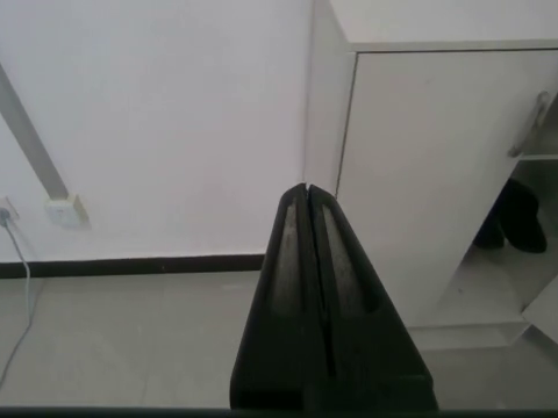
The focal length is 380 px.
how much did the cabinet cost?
i can't tell its price from a photo.
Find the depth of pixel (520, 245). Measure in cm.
Around 69.5 cm.
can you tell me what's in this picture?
a dark gripper points at a white wall and a white cabinet with its door open, with a pale shiny floor below and a cable plugged in at the left.
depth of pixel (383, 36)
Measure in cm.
Around 35.7 cm.
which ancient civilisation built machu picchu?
the inca
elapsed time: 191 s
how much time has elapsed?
191 s
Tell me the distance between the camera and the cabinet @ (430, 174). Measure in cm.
Around 47.9 cm.
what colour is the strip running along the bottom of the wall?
black or very dark
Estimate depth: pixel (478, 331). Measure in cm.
Around 91.2 cm.
